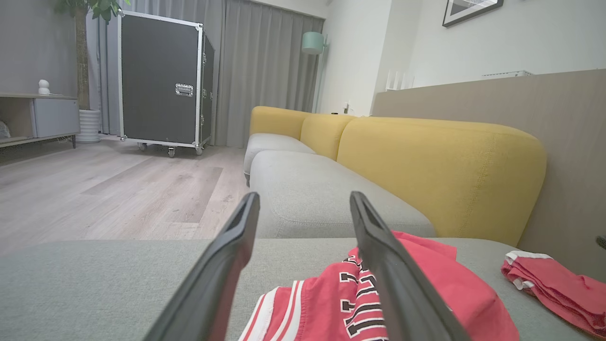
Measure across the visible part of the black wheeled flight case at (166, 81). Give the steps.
Physical size ≈ 119.4 cm
Opposite edges: (166, 17), (167, 148)
Size in pixels = √((167 - 166)² + (148 - 17)²) = 131 px
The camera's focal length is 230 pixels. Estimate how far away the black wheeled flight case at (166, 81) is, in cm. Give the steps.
Distance = focal length × physical size / size in pixels = 230 × 119.4 / 131 = 209.6 cm
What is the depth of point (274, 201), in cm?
73.2
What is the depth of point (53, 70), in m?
2.167
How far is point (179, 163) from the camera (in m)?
2.198
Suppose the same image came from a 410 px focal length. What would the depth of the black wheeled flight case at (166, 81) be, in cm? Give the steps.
Distance = focal length × physical size / size in pixels = 410 × 119.4 / 131 = 373.7 cm
